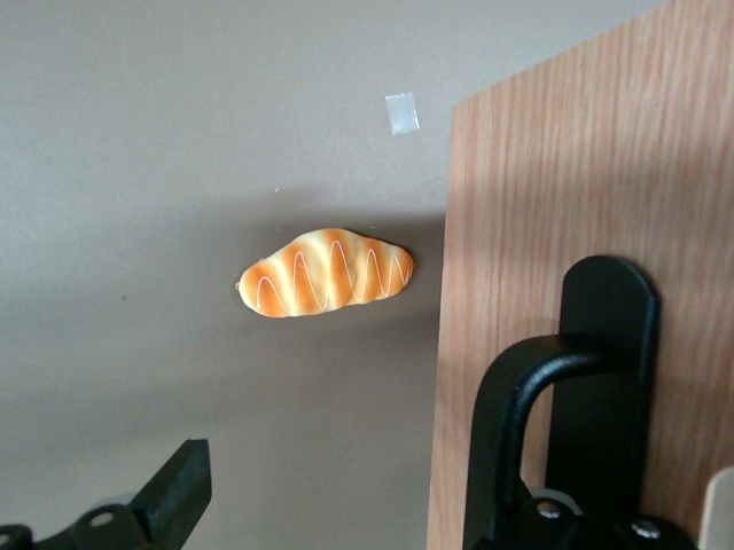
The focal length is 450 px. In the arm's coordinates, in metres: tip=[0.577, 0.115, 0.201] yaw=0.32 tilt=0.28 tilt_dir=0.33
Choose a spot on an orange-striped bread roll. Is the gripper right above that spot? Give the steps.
Orange-striped bread roll: pixel (323, 274)
Spot straight below the gripper: (287, 317)
Error right in the image: about 0.026 m
Error up in the image: about 0.031 m
Image right, in the arm's axes = (cos(yaw), sin(yaw)) = (cos(0.32), sin(0.32)) = (0.949, 0.315)
Image up, in the arm's axes = (-sin(yaw), cos(yaw)) = (-0.315, 0.949)
Move = error right * image right + error up * image up = 0.026 * (0.949, 0.315) + 0.031 * (-0.315, 0.949) = (0.015, 0.038) m
Goal = tip + move = (0.577, 0.115) + (0.015, 0.038) = (0.592, 0.153) m
Distance to move = sqrt(0.015^2 + 0.038^2) = 0.041 m
Lined up (within 0.02 m)? 0.041 >= 0.02, so no
